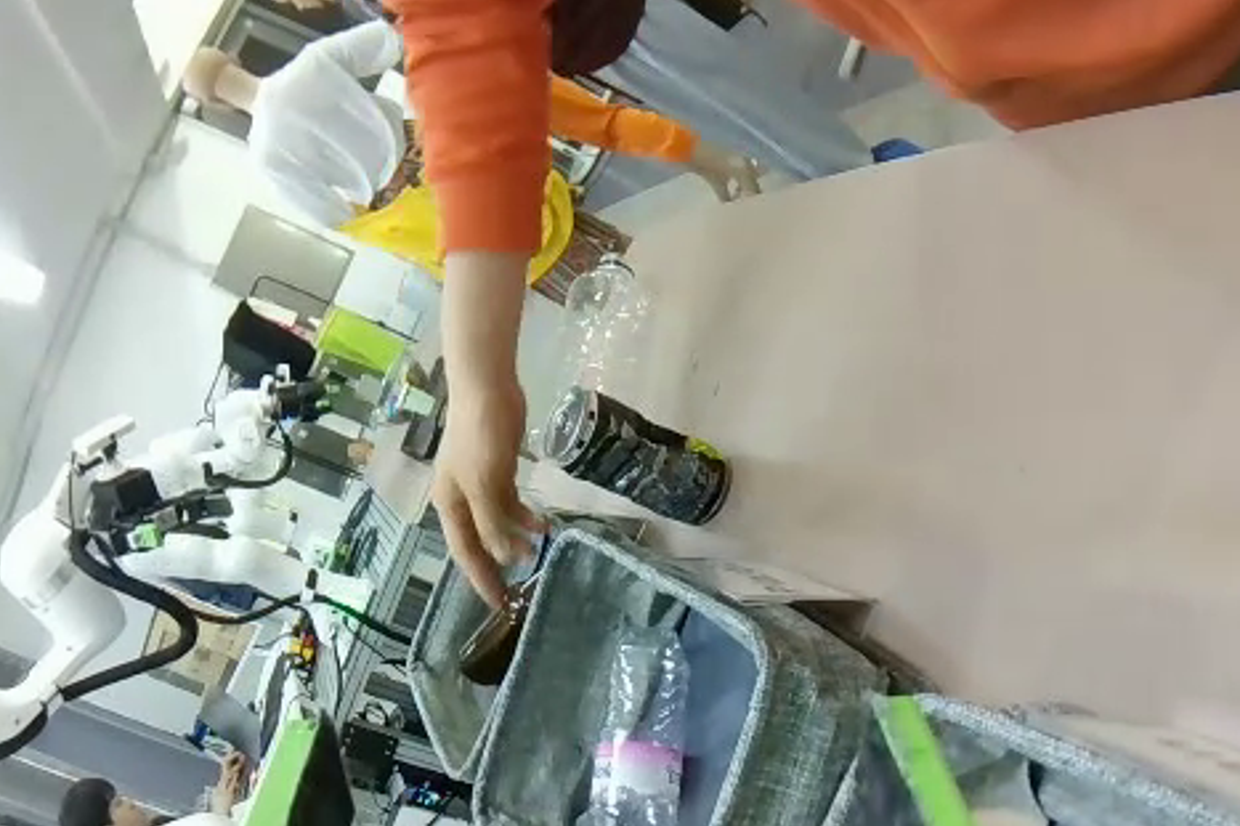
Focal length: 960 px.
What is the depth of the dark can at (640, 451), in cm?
66.9
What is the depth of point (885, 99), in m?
2.346
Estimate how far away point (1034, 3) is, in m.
0.399
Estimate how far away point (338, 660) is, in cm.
225.4
